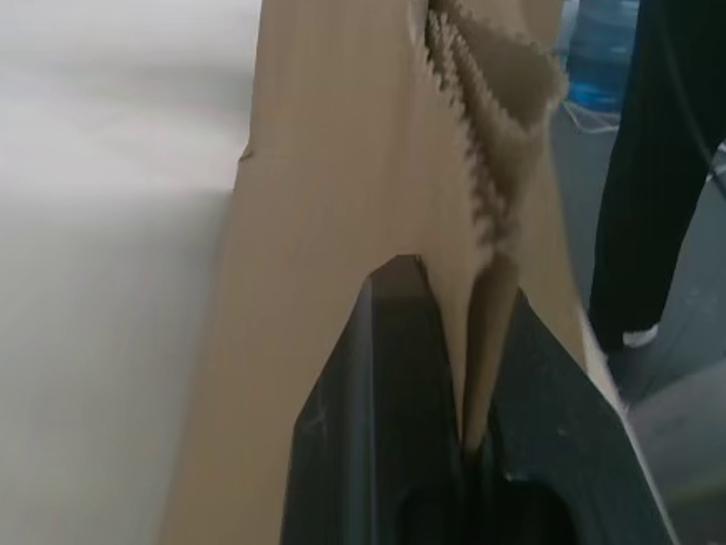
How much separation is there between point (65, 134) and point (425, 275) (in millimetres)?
272

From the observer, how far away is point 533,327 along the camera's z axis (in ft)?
0.23

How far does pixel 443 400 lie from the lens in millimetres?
65

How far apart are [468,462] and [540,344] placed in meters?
0.01

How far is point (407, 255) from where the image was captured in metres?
0.08

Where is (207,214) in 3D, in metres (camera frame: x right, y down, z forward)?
(-0.061, -0.023, 0.259)

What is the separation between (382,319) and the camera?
7.2cm

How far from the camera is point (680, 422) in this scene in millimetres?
420

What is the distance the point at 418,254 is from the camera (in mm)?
83

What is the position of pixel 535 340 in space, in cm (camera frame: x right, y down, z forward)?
(1.8, 0.7, 7.0)

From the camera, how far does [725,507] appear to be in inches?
16.23

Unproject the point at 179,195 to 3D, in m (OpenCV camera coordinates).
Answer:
(-0.075, -0.031, 0.267)

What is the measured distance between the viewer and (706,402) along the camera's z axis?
40.9 cm

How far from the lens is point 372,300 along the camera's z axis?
0.244ft
